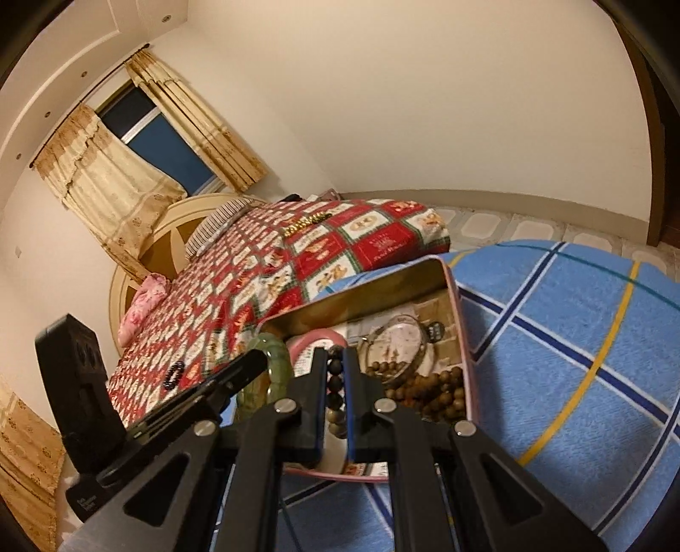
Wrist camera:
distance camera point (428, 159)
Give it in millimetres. 1219 millimetres
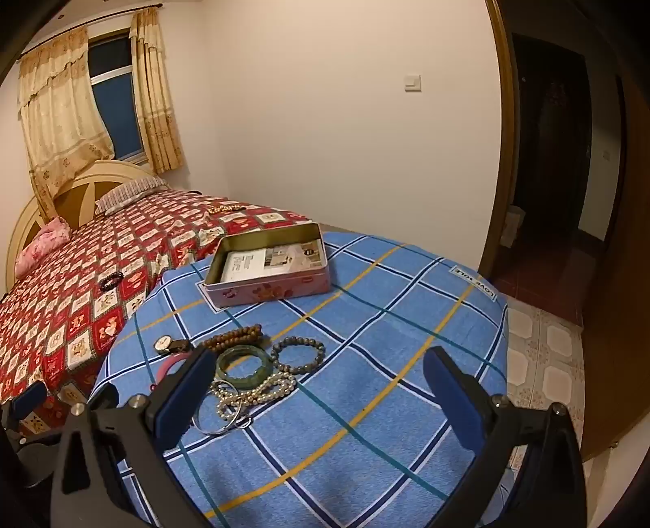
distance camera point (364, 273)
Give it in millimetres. 407 millimetres
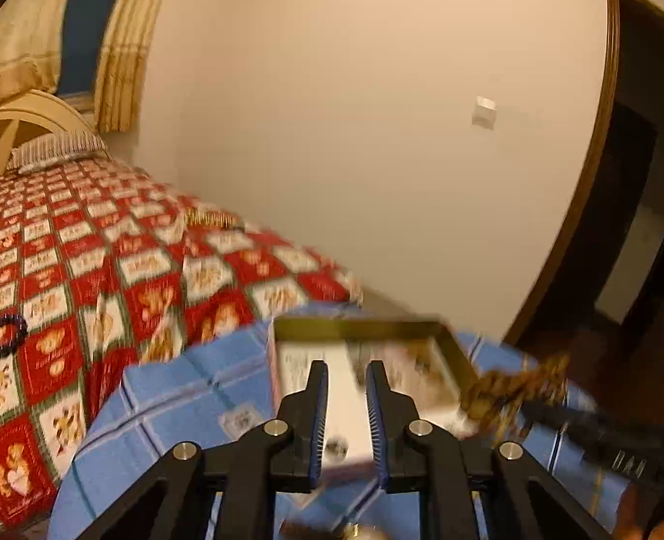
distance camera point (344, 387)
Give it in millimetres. 279 millimetres
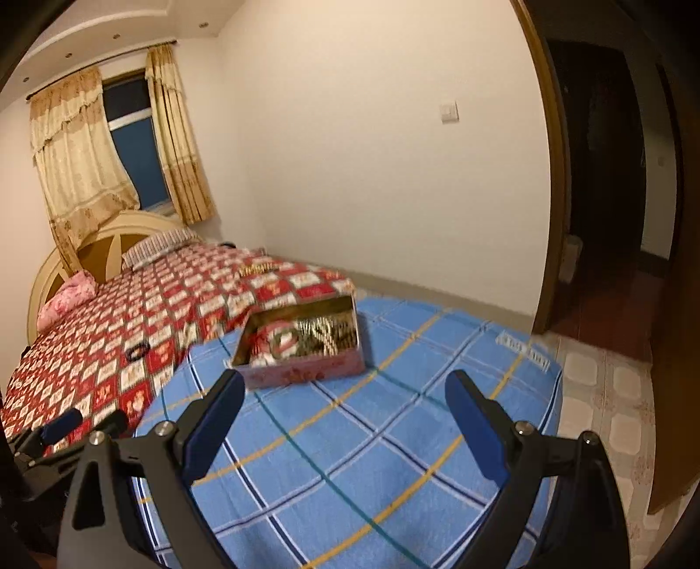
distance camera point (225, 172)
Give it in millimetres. 2148 millimetres
